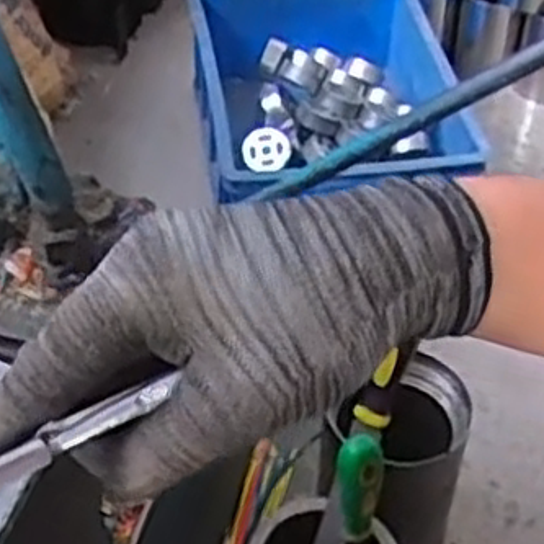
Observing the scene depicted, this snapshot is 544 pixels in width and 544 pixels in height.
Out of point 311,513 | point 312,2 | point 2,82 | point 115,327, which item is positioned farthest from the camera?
point 312,2

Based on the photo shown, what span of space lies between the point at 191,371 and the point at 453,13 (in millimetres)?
1195

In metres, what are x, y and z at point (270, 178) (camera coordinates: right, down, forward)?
(-0.001, -0.097, 1.095)

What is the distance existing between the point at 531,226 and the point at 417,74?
1.038m

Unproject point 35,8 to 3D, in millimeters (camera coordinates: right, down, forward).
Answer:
(-329, -366, 1471)

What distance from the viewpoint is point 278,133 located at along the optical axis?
3.889 ft

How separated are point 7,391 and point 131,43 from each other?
50.19 inches

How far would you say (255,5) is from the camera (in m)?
1.386

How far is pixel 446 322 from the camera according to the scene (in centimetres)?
36.1

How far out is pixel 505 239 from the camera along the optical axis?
36.1 centimetres

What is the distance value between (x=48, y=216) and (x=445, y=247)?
0.363 m

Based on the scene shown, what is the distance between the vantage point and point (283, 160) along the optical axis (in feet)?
3.895

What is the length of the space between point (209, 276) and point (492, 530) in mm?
702

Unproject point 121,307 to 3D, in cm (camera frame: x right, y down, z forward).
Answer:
(-4.7, 1.1, 33.5)

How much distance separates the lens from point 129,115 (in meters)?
1.286

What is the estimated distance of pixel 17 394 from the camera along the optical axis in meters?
0.340

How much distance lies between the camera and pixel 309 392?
33.6 cm

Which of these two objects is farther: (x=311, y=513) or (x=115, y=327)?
(x=311, y=513)

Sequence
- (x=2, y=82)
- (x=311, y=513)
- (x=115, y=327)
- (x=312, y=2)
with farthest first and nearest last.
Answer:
(x=312, y=2) > (x=311, y=513) > (x=2, y=82) > (x=115, y=327)

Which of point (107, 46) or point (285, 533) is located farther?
point (107, 46)

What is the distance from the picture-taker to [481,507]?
97.9 cm

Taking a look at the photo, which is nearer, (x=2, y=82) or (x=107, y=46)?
(x=2, y=82)

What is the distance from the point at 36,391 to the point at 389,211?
0.419 ft
